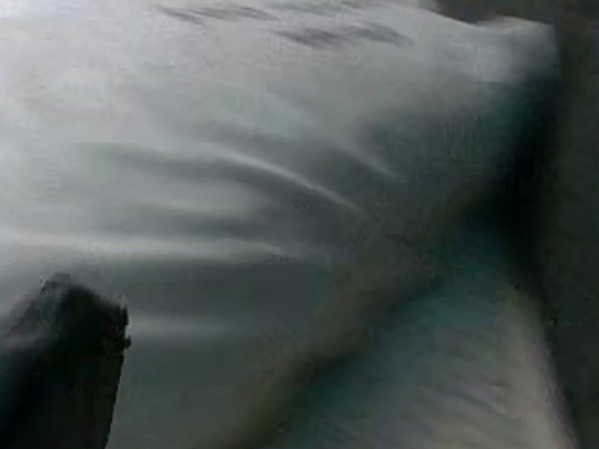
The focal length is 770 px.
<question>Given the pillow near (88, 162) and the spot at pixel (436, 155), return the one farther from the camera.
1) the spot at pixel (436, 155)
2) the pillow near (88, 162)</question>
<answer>1</answer>
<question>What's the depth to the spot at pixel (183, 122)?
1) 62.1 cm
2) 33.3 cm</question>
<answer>2</answer>
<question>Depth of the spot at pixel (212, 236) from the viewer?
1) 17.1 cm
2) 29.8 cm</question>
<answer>2</answer>
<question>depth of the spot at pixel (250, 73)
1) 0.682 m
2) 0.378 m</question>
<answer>2</answer>
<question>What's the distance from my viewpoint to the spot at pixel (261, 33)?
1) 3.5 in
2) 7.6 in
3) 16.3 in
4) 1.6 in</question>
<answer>3</answer>
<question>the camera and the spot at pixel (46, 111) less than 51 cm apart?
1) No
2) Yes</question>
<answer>2</answer>
